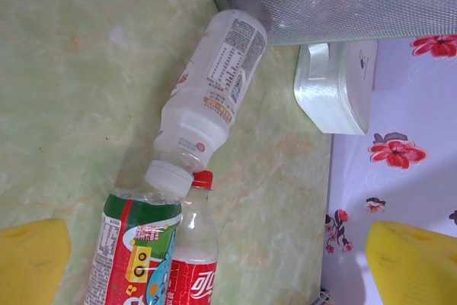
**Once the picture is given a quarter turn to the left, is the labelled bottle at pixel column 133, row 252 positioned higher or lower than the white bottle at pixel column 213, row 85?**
lower

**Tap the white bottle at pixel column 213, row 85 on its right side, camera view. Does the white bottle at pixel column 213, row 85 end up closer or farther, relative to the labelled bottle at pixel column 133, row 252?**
closer

